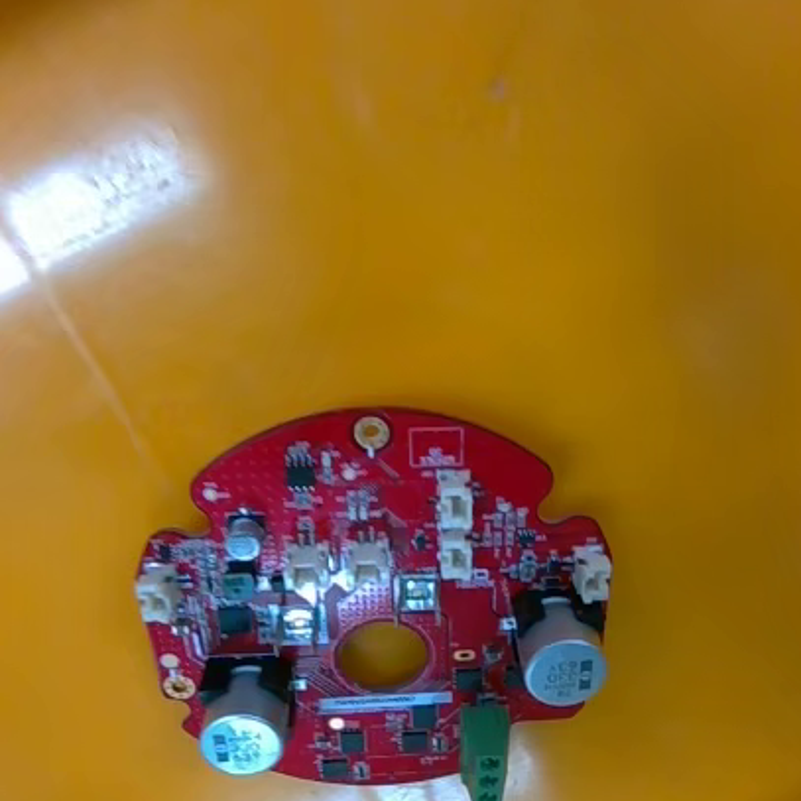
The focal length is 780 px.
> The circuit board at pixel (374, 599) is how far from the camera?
15.1 centimetres
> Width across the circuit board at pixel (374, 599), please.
9.0 centimetres
